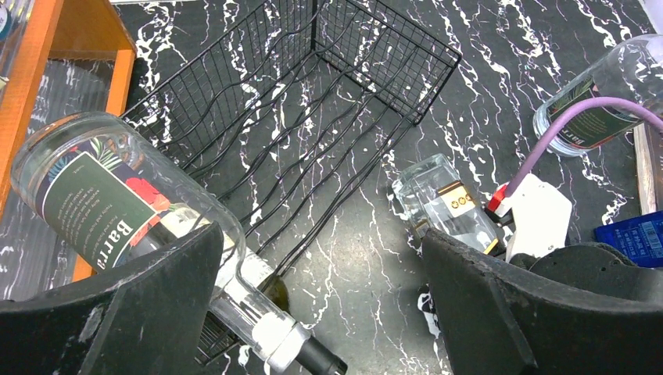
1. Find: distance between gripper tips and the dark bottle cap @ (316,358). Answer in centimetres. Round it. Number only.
23
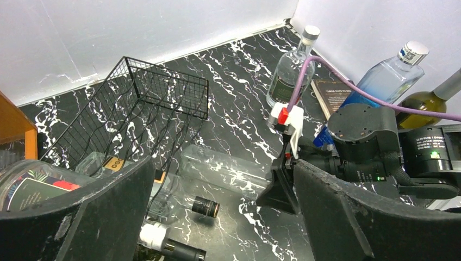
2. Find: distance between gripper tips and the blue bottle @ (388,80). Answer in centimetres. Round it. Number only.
38
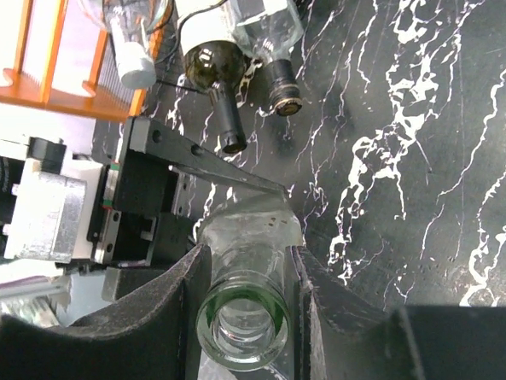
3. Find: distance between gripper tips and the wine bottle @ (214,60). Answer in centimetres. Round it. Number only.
33
